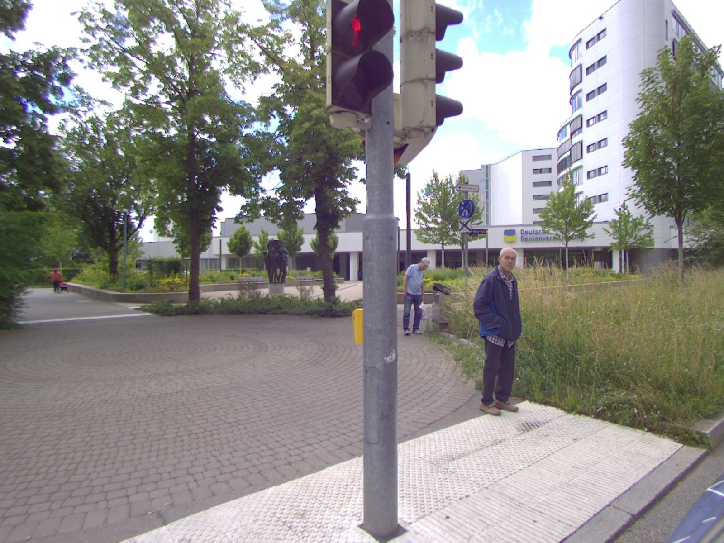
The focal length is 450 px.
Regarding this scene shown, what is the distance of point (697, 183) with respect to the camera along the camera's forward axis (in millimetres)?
11381

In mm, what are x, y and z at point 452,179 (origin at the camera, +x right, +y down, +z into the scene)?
(5414, -5284, 26898)

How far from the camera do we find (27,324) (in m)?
11.7

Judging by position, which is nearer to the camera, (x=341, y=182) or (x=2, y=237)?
(x=2, y=237)

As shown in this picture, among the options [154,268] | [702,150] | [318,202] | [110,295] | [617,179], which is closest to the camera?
[702,150]

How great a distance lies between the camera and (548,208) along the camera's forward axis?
28.1m

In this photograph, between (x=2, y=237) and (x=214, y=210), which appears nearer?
(x=2, y=237)

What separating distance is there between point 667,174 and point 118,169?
926 inches

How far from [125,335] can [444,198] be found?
19.6 meters

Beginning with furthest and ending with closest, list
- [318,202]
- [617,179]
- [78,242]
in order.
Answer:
[617,179] → [78,242] → [318,202]

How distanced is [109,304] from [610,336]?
18.2 metres

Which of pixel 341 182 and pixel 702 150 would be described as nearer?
pixel 702 150

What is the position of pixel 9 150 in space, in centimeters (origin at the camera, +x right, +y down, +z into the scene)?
(-949, -314, 1202)

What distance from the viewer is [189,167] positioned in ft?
51.6

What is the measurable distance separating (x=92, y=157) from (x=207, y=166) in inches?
421

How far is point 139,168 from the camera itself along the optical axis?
563 inches

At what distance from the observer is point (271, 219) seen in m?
15.2

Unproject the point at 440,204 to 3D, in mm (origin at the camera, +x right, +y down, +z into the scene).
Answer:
(4694, -3834, 26653)

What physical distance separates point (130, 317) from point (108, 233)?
15050 mm

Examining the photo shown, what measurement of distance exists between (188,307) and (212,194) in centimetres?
471

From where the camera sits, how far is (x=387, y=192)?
2.50 meters

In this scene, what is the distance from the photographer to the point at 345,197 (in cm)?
1295

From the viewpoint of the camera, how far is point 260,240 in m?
52.0
